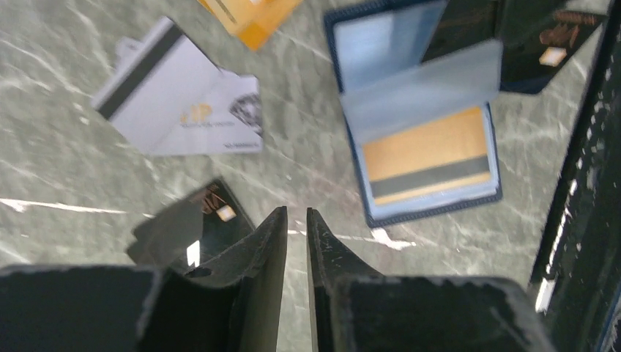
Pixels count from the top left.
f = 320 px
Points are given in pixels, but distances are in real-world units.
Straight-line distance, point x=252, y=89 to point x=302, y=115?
around 4 cm
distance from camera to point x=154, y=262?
around 25 cm
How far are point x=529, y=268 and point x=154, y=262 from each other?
around 30 cm
